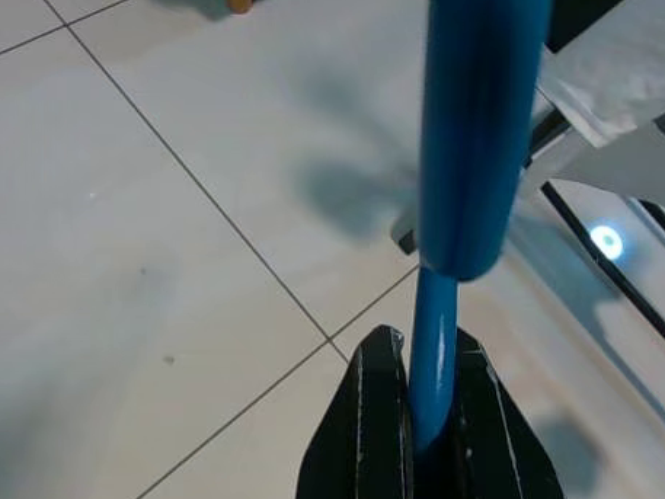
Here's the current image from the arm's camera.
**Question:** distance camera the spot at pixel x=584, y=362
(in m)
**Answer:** 0.819 m

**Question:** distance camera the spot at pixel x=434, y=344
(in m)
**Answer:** 0.078 m

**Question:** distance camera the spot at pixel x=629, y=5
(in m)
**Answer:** 0.394 m

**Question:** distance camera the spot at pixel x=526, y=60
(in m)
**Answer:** 0.059 m

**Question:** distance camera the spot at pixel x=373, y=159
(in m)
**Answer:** 0.865 m

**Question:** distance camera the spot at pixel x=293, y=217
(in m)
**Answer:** 0.810 m

